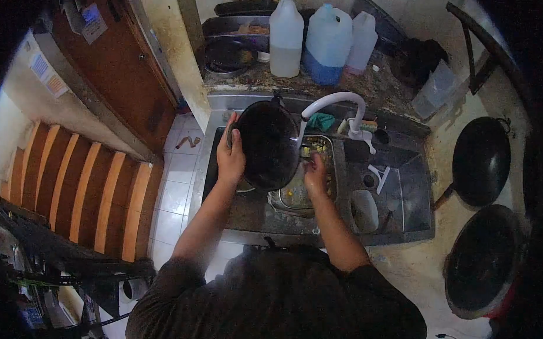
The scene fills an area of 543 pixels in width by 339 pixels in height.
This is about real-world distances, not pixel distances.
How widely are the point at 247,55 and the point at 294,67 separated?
20.2 centimetres

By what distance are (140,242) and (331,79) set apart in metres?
1.79

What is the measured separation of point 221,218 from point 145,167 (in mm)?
1424

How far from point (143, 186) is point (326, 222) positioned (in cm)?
154.8

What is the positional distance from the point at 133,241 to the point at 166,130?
1.12 meters

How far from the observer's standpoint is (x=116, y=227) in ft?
3.44

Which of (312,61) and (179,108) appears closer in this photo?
(312,61)

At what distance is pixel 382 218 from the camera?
84.3 centimetres

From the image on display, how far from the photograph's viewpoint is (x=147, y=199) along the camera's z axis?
1351 mm

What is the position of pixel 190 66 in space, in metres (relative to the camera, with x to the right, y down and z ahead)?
(-0.313, -0.410, 0.569)

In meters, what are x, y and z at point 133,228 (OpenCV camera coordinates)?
(-1.189, 0.503, 1.160)

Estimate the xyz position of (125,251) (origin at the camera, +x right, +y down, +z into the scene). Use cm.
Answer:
(-122.5, 68.2, 102.7)

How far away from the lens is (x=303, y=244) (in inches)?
21.95

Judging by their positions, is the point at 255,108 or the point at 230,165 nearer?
the point at 230,165

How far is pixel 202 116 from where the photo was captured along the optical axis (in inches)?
33.97

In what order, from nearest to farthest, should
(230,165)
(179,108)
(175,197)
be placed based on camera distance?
(230,165), (175,197), (179,108)

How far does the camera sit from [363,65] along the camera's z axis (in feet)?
2.03

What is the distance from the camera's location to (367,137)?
1.878 feet

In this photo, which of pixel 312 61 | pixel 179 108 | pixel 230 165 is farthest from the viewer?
pixel 179 108

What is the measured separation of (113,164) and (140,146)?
34.1 centimetres

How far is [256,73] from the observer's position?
65.5 cm

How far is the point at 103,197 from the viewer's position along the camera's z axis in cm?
106.8

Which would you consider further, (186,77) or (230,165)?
(186,77)
